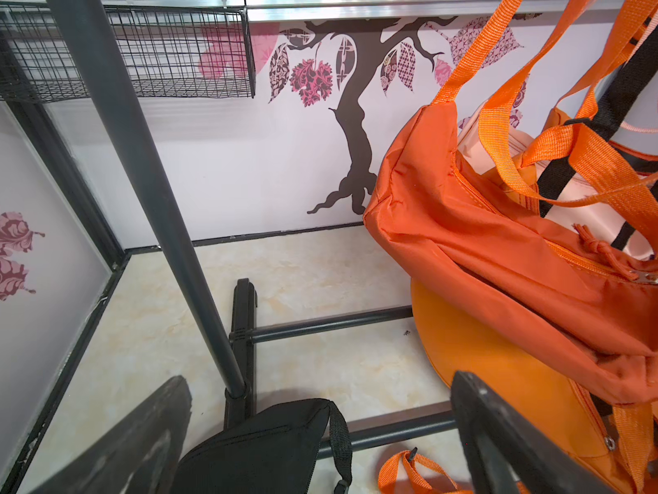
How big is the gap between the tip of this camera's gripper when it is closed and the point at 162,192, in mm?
166

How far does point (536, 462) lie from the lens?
6.5 centimetres

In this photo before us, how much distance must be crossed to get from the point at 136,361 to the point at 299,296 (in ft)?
0.913

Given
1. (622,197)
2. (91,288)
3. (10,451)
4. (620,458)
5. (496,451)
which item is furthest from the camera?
(91,288)

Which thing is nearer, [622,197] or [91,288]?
[622,197]

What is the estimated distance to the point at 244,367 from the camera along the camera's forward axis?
39.0 cm

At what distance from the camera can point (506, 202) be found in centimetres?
27.2

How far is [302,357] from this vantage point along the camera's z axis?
1.455 feet

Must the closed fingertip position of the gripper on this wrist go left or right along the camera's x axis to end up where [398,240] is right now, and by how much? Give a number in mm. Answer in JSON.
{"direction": "right", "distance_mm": 64}

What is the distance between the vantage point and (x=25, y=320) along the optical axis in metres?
0.404

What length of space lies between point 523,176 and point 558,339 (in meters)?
0.138

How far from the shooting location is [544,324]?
8.56 inches

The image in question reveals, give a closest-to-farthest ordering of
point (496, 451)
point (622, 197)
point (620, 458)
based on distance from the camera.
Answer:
point (496, 451) → point (622, 197) → point (620, 458)

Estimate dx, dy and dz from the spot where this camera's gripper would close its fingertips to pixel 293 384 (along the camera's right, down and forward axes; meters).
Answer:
(-0.050, 0.142, 0.316)

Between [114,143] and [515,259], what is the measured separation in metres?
0.305

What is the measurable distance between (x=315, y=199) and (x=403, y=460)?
50.0 cm

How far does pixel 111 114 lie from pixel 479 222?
0.886ft

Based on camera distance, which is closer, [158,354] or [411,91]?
[158,354]

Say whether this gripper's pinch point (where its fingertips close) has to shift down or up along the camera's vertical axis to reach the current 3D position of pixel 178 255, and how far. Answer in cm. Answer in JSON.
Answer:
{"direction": "up", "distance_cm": 4.1}

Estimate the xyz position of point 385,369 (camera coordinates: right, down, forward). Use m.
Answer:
(0.085, 0.175, 0.435)

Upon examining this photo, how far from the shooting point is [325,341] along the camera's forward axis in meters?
0.463

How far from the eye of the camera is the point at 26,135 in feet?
1.390

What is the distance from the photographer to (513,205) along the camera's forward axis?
10.70 inches

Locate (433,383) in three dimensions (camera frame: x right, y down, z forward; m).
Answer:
(0.154, 0.188, 0.423)

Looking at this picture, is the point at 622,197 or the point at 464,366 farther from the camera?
the point at 464,366

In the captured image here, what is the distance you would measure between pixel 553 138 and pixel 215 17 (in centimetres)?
47.3

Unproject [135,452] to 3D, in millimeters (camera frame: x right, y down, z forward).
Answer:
(-49, 49, 70)
